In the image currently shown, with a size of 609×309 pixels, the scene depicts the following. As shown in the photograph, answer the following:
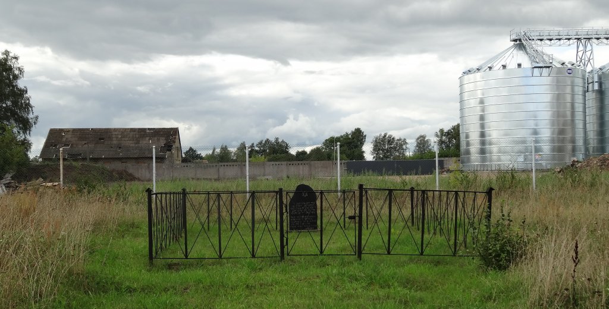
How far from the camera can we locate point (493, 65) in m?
25.2

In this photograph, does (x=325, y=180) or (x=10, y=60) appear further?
(x=10, y=60)

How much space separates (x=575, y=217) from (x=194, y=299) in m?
6.50

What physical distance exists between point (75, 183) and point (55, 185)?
21.4 inches

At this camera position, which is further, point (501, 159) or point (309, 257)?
point (501, 159)

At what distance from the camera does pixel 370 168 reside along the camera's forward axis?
2511 centimetres

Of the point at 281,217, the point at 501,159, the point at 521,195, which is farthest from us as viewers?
the point at 501,159

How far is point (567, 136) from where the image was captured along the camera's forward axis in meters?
24.0

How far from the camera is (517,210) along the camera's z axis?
9805 mm

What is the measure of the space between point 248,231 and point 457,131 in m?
42.1

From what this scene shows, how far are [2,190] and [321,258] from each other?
12530 mm

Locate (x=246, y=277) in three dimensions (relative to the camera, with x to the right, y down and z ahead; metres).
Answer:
(-0.78, 1.65, 6.49)

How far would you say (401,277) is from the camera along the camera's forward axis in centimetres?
643

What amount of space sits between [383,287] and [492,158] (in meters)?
19.9

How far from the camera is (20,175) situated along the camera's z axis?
21594 mm

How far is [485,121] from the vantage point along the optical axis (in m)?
24.7

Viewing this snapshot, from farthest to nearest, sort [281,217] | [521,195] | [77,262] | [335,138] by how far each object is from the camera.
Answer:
[335,138]
[521,195]
[281,217]
[77,262]

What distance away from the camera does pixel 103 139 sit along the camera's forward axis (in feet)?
119

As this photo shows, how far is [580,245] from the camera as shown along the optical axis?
5906mm

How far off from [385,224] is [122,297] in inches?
251

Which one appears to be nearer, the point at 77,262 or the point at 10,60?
the point at 77,262

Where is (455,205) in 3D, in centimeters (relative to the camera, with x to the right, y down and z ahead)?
(239, 81, 767)

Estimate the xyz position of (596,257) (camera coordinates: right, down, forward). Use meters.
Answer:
(3.28, 1.16, 5.44)
